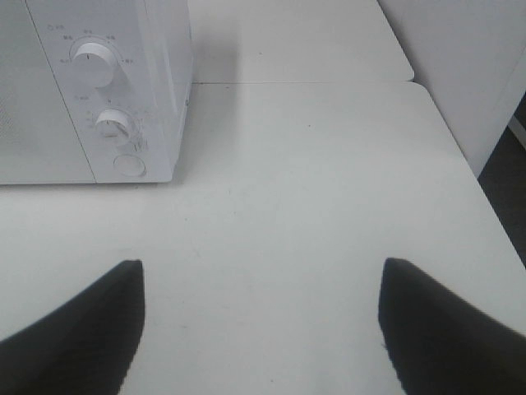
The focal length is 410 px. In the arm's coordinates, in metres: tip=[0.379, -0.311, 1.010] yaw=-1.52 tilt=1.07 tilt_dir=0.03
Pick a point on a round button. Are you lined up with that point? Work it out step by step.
Round button: at (128, 164)
Where the gripper would land if lowered straight down: below the image
Offset right in the image ≈ -0.143 m
Offset up in the image ≈ 0.280 m
Image right, in the arm's axes = (cos(yaw), sin(yaw)) = (cos(-1.52), sin(-1.52)) = (0.051, -0.999)
Image up, in the arm's axes = (-sin(yaw), cos(yaw)) = (0.999, 0.051)
Move = offset right × image right + offset up × image up = -0.143 × (0.051, -0.999) + 0.280 × (0.999, 0.051) = (0.272, 0.157) m
Goal = tip + move = (0.379, -0.311) + (0.272, 0.157) = (0.651, -0.154) m
Distance to move = √(0.272² + 0.157²) = 0.314 m
Lined up (within 0.02 m)? 0.314 ≥ 0.02, so no
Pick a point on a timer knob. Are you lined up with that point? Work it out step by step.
Timer knob: at (116, 127)
Where the gripper would land if lowered straight down: below the image
Offset right in the image ≈ -0.139 m
Offset up in the image ≈ 0.267 m
Image right, in the arm's axes = (cos(yaw), sin(yaw)) = (cos(-1.52), sin(-1.52)) = (0.051, -0.999)
Image up, in the arm's axes = (-sin(yaw), cos(yaw)) = (0.999, 0.051)
Move = offset right × image right + offset up × image up = -0.139 × (0.051, -0.999) + 0.267 × (0.999, 0.051) = (0.260, 0.152) m
Goal = tip + move = (0.379, -0.311) + (0.260, 0.152) = (0.639, -0.159) m
Distance to move = √(0.260² + 0.152²) = 0.301 m
Lined up (within 0.02 m)? 0.301 ≥ 0.02, so no
